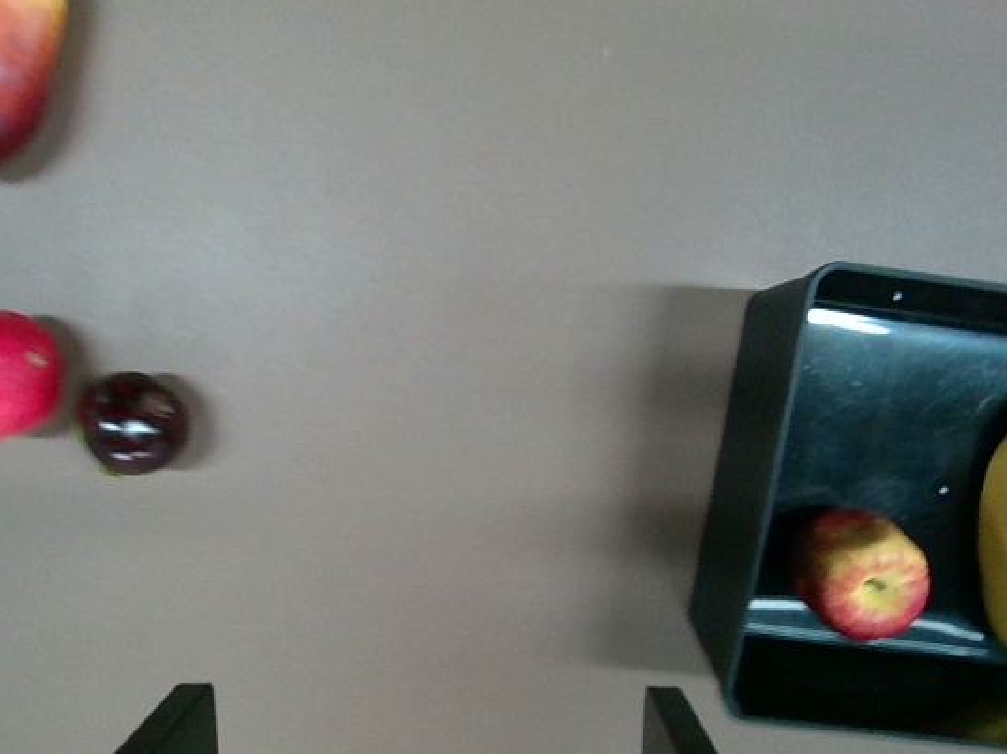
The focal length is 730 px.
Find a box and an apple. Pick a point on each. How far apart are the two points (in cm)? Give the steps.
Box: pixel (878, 385), depth ~ 45.4 cm
Apple: pixel (863, 574), depth ~ 40.9 cm
Gap across the image ~ 11.6 cm
Depth gap = 45.4 - 40.9 = 4.5 cm
Total distance = sqrt(gap across the image**2 + depth gap**2) = sqrt(11.6**2 + 4.5**2) = 12.4 cm
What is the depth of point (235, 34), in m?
0.415
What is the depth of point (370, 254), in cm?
43.8
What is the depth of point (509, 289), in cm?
44.3
